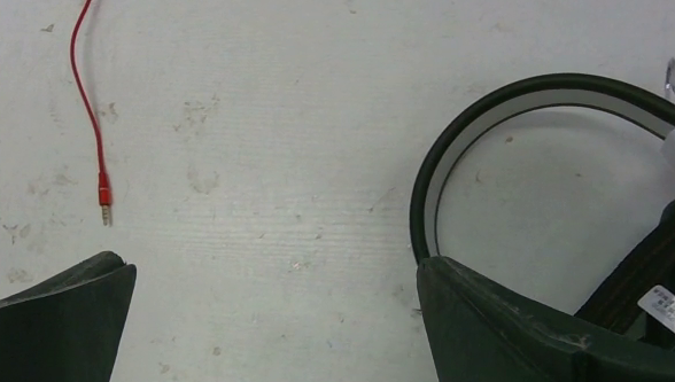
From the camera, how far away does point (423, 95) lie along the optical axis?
32.3 cm

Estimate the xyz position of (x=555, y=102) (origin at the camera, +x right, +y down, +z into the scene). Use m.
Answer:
(0.117, -0.048, 0.286)

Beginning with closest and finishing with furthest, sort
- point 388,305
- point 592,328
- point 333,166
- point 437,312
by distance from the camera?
point 592,328 < point 437,312 < point 388,305 < point 333,166

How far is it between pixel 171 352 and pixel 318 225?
0.125 m

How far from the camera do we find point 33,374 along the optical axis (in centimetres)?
8.5

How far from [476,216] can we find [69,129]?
290 millimetres

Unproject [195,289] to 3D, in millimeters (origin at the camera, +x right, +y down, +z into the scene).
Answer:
(-92, 64, 315)

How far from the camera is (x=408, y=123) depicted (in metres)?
0.320

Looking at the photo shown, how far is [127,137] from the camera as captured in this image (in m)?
0.343

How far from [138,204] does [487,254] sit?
227 millimetres

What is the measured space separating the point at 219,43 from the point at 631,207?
277 mm

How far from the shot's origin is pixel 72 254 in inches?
12.99

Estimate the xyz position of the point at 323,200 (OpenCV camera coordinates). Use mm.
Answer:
(-10, 6, 317)

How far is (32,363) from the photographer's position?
85 millimetres

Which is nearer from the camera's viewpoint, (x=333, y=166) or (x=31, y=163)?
(x=333, y=166)

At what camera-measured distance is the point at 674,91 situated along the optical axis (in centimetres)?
30.1

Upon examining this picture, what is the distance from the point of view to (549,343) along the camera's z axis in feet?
0.274

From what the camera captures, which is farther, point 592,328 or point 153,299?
point 153,299

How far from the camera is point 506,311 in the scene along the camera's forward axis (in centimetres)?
10.0

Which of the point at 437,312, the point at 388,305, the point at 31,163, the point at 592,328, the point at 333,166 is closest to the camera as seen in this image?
the point at 592,328

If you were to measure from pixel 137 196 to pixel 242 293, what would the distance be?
0.102 m

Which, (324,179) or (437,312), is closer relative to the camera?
(437,312)

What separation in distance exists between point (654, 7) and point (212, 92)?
27.8cm
